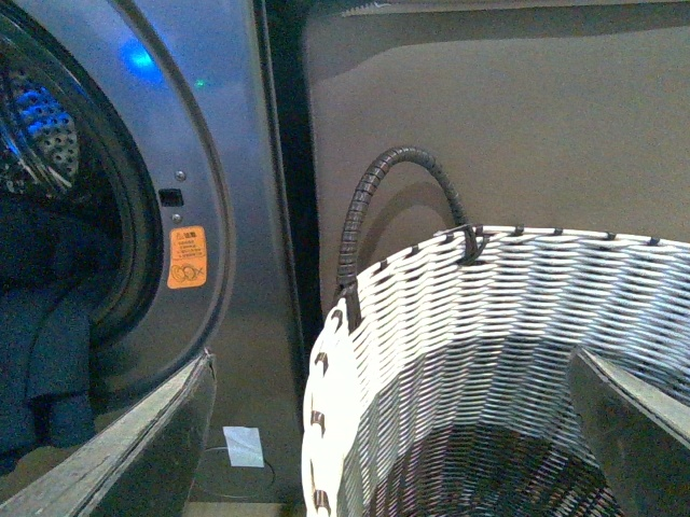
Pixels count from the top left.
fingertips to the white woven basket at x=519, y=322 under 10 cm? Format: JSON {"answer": false}
